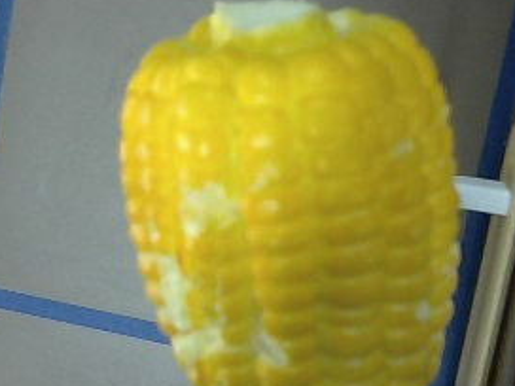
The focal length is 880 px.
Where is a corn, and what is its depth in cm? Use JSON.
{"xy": [284, 154], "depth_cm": 11.3}
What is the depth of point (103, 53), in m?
0.420
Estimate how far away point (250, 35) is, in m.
0.124
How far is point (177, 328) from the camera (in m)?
0.125
